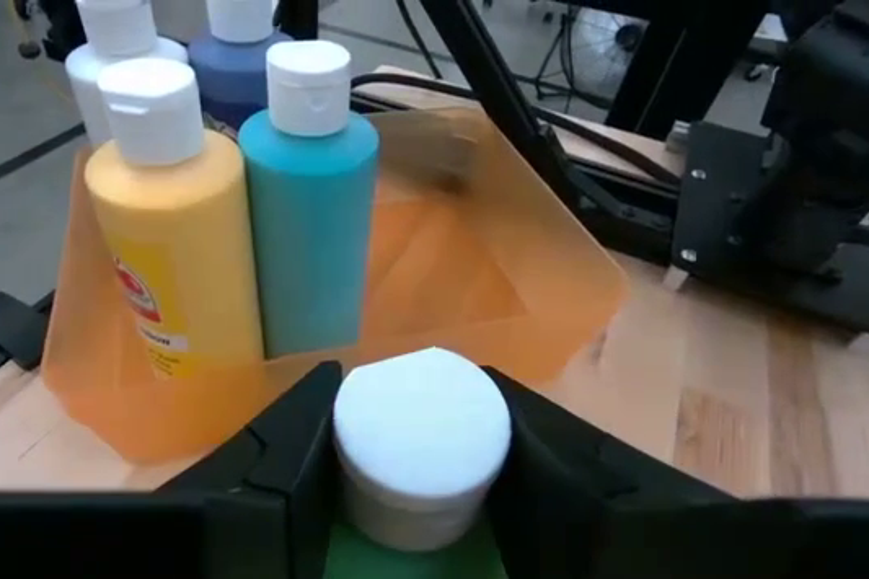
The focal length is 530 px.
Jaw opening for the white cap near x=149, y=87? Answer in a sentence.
I'd estimate 26 millimeters.

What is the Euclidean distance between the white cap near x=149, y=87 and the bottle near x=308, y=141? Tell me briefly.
~51 millimeters

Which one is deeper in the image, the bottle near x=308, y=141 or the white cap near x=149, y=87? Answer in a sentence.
The bottle is further away.

